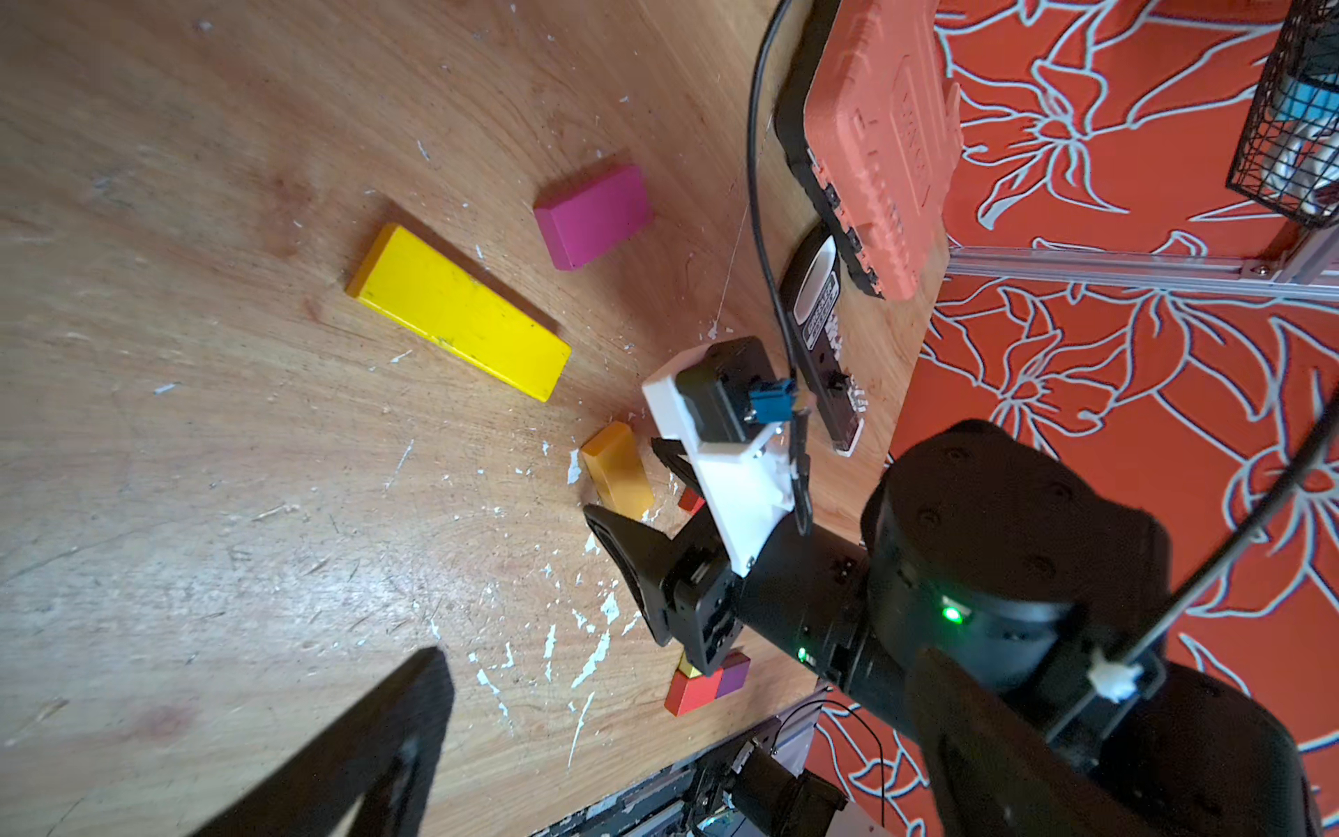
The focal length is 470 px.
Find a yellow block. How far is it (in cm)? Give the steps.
Pixel: (411, 283)
Endpoints: (367, 256), (560, 372)
Size in pixels = sqrt((560 - 367)**2 + (372 - 256)**2) = 225 px
Physical size ~ 9.0 cm
Distance = focal length * physical size / size in pixels = 470 * 9.0 / 225 = 18.8 cm
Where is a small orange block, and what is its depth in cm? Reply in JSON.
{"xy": [690, 690], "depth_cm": 40.5}
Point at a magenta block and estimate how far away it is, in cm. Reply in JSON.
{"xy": [593, 219], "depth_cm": 22.9}
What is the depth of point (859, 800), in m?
0.737
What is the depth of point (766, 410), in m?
0.178
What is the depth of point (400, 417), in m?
0.195
